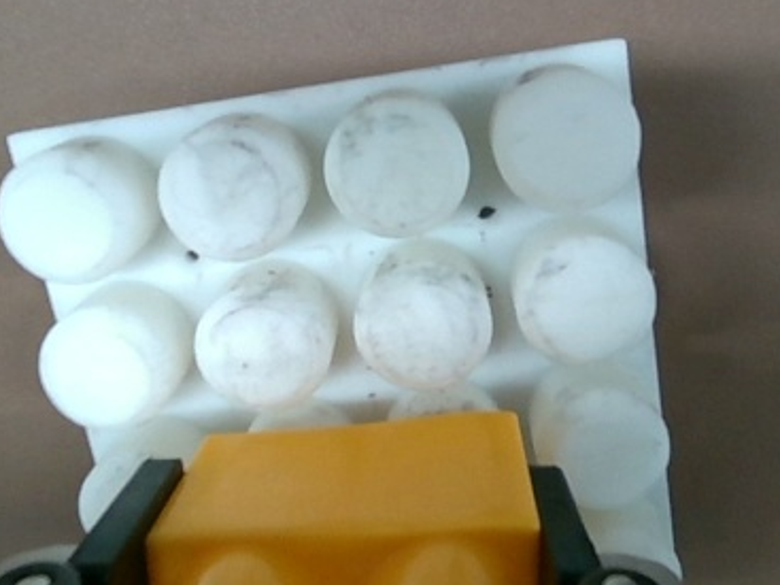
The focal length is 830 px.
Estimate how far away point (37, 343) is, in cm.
18.6
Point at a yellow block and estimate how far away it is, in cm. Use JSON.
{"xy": [347, 541], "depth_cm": 12.2}
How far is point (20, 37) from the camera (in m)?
0.168
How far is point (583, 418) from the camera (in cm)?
16.4
